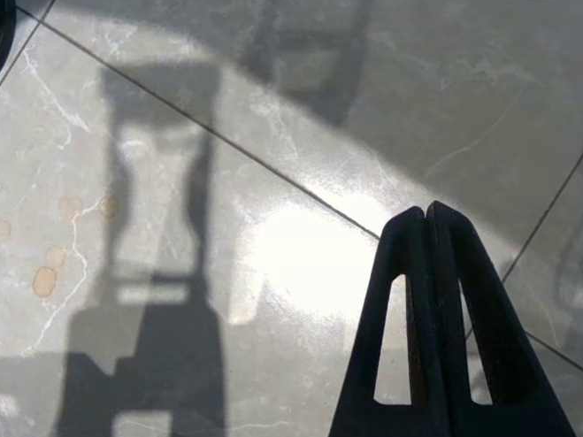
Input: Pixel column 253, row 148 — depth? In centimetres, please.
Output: 64.4 centimeters
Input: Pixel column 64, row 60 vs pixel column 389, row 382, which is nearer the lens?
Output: pixel column 389, row 382
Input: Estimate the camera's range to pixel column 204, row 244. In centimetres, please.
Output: 64.7 centimeters
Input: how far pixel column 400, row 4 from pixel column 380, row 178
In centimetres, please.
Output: 19.4 centimeters
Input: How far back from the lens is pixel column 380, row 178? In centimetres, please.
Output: 61.3 centimeters
